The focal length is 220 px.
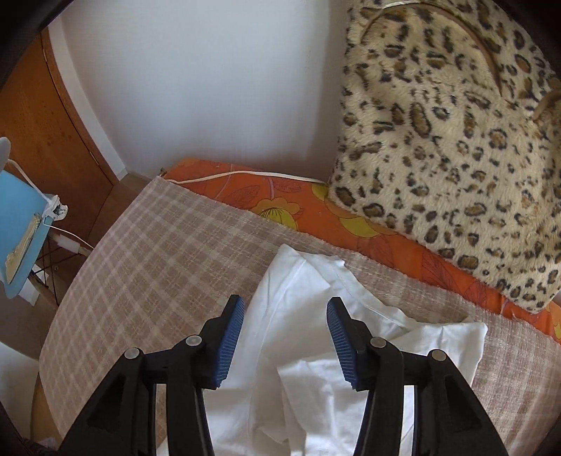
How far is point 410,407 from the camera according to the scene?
3.96 inches

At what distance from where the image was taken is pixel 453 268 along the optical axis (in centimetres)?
18.8

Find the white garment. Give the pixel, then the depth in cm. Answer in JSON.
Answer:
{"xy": [298, 378], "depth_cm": 15.3}

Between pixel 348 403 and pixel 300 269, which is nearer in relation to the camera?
pixel 348 403

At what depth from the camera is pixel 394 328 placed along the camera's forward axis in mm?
163

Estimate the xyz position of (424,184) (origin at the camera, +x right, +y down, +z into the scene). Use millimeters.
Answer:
(140, -59, 176)

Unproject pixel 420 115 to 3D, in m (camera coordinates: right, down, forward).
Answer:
(0.125, -0.116, 0.141)

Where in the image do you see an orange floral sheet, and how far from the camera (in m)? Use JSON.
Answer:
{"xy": [280, 200], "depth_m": 0.283}

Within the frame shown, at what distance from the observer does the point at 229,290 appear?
8.44 inches

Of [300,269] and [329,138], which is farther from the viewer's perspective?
[329,138]

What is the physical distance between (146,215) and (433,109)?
1.391 feet

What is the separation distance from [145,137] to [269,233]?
78.3 centimetres

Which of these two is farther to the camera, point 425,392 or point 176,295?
point 176,295

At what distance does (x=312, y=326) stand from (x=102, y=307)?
0.966 ft

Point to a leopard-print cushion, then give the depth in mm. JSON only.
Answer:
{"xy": [438, 158], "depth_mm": 153}

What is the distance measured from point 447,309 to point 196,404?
8.71 inches

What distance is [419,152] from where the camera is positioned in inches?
6.44

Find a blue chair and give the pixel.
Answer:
[21,224]

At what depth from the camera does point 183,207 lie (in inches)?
12.11

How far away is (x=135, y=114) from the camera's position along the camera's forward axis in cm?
56.2

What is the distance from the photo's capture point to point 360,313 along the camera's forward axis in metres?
0.178
